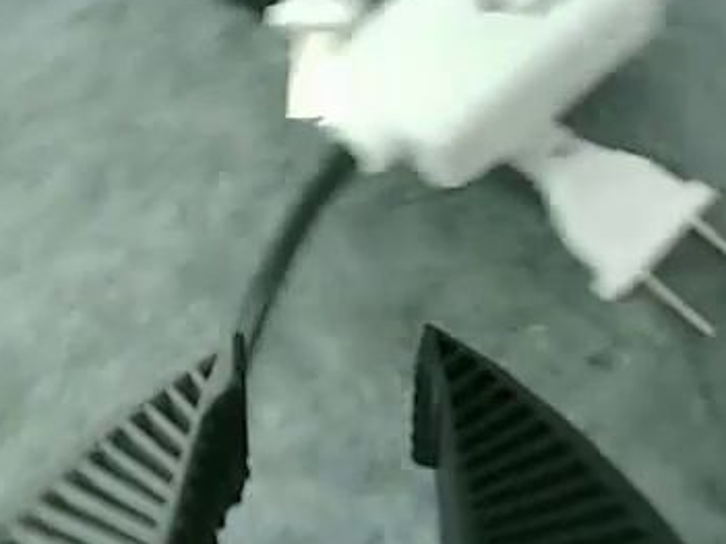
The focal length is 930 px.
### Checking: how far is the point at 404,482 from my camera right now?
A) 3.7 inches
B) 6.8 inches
B

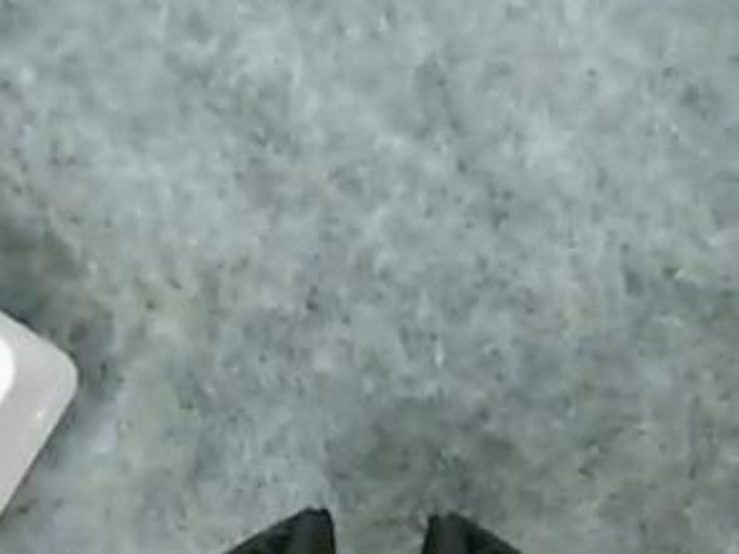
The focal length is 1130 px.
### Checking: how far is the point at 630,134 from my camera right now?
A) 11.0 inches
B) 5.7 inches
B

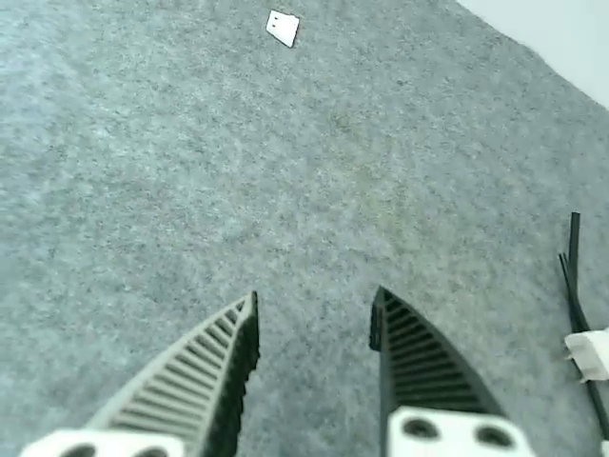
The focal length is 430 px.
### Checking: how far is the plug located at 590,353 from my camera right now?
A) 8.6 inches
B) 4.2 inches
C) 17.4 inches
A

